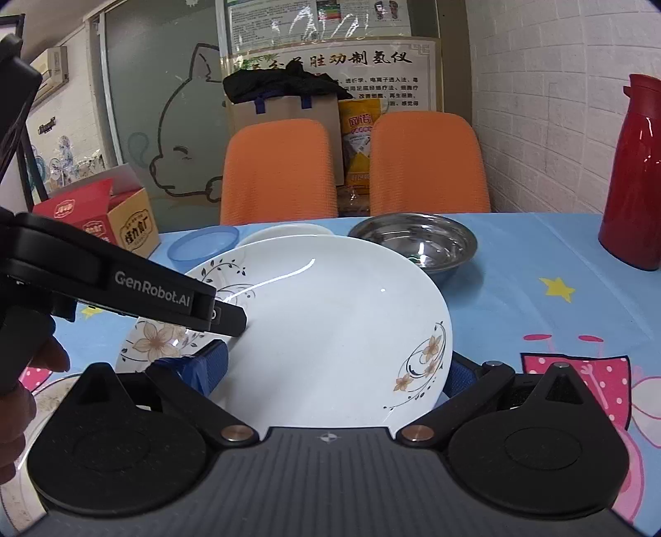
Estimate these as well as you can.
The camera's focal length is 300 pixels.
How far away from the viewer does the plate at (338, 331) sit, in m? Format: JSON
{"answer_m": 0.157}

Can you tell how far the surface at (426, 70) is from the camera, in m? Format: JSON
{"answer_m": 1.078}

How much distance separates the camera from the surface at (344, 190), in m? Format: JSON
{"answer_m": 1.154}

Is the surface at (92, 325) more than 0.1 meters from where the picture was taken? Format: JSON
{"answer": true}

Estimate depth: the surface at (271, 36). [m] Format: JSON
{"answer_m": 1.044}

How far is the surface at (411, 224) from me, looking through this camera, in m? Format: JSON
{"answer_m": 0.377}

